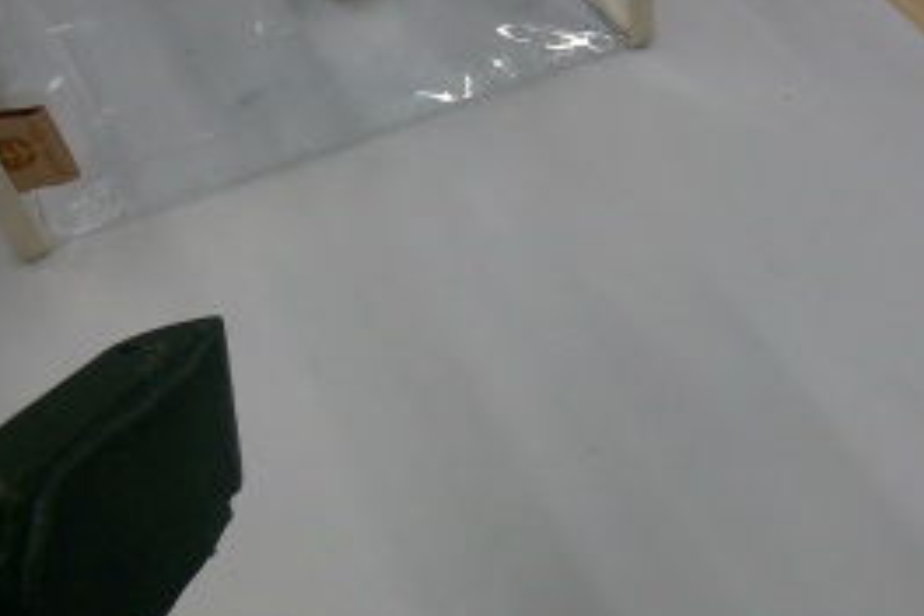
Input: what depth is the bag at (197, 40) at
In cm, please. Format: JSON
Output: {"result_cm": 30.2}
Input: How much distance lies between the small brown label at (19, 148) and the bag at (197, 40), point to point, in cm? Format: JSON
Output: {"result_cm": 10.6}
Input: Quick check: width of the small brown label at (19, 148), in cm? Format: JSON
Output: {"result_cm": 1.8}
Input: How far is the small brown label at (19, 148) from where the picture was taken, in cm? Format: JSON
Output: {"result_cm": 21.6}
